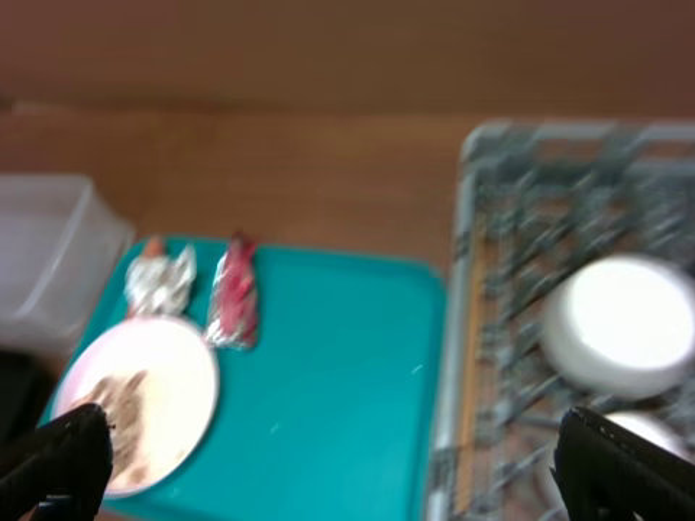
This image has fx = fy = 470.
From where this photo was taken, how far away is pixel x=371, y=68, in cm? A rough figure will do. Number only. 61
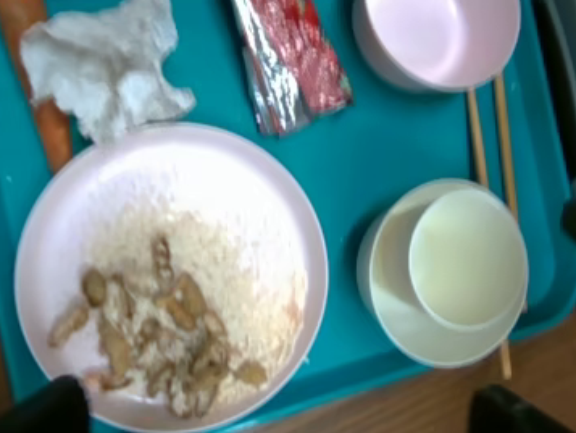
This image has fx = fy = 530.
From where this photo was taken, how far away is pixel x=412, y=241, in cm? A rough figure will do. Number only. 31
